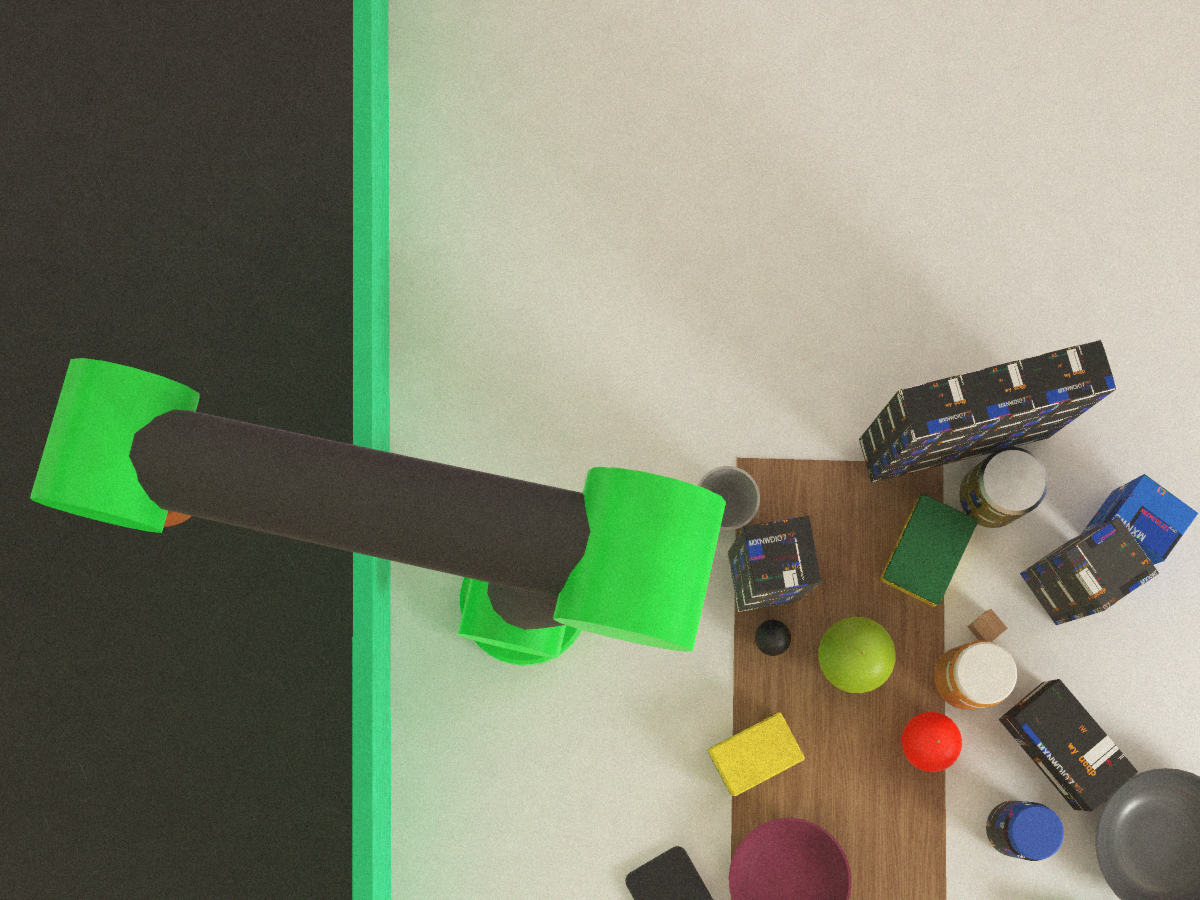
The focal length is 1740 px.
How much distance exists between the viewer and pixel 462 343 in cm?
199.7

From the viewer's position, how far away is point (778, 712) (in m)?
1.921

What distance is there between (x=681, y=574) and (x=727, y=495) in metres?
0.684

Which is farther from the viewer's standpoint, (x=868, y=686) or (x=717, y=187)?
(x=717, y=187)

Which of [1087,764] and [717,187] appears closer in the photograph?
[1087,764]

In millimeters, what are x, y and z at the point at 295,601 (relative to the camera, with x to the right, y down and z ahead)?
(-505, 251, 2888)

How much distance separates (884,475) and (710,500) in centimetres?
66.8

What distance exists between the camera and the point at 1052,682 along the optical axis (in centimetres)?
187.2

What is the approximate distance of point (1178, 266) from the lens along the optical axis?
2.016 metres

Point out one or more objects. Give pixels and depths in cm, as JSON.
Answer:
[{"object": "can", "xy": [1003, 487], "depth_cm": 185.7}, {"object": "box", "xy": [985, 410], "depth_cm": 171.3}]

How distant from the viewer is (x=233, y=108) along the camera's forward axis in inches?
119.74

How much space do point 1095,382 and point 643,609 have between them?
667 mm

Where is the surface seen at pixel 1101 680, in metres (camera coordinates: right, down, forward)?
(0.556, 0.256, 1.930)

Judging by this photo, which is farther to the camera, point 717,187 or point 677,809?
point 717,187

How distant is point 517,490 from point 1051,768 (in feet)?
2.703

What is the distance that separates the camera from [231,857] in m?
2.813

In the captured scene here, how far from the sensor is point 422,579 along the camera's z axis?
1948 millimetres

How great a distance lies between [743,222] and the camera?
2.024 metres
